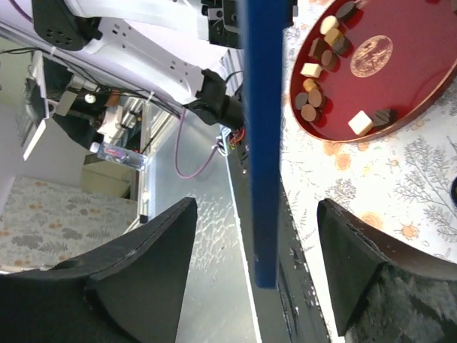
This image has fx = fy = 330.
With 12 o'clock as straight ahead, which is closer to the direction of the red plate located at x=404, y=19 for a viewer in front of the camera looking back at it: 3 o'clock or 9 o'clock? 9 o'clock
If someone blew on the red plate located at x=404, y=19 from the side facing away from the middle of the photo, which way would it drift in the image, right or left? left
